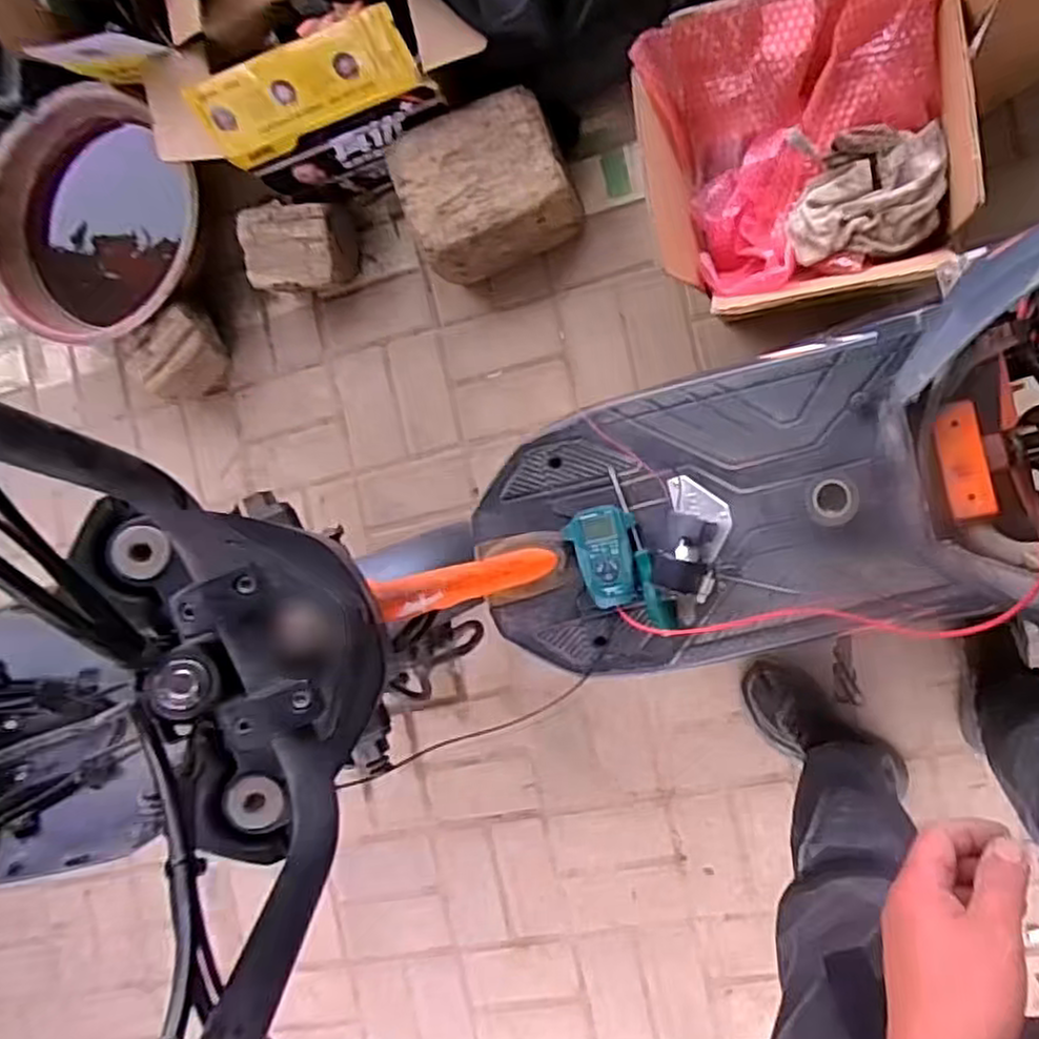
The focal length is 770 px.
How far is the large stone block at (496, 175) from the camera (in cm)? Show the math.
Edges: (408, 229), (565, 161)
Physical size: about 24.3 cm
Size in the image = sqrt((565 - 408)^2 + (229 - 161)^2) = 171 px
Distance = focal length * physical size / size in the image = 770 * 24.3 / 171 = 109.4 cm
